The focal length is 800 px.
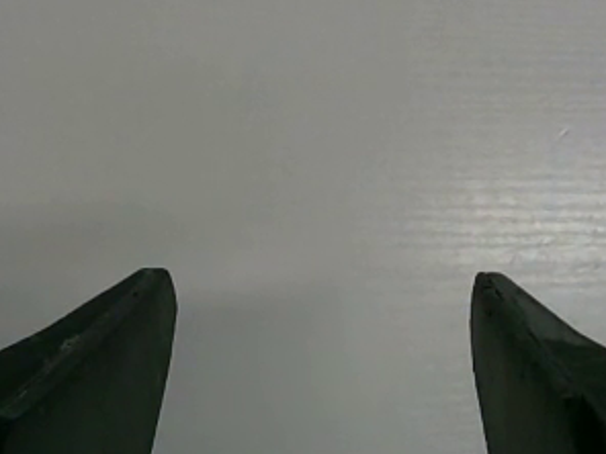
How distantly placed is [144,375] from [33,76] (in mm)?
158

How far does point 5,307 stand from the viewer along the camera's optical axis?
0.26 m

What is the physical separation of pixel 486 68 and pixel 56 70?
140 millimetres

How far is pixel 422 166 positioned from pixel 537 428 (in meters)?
0.17

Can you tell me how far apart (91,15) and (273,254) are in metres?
0.10

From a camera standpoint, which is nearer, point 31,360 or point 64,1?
point 31,360

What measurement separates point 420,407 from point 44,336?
163mm

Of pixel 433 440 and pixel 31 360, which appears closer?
pixel 31 360

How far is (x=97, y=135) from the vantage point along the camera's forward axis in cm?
26.0

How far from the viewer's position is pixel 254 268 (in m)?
0.26

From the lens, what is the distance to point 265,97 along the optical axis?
0.26 metres

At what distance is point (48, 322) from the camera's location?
0.841ft

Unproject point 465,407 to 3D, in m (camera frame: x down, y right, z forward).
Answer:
(0.057, 0.051, 0.253)

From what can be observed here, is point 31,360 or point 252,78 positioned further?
point 252,78

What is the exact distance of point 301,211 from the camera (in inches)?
10.16

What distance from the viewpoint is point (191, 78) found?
26.1 centimetres

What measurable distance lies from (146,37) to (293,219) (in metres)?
0.08

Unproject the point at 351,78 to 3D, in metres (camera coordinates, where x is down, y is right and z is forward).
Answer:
(-0.049, 0.016, 0.261)

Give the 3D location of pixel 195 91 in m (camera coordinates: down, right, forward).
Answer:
(-0.044, -0.035, 0.261)

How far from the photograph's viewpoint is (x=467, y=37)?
0.26 m

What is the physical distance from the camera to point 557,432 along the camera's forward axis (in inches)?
3.32
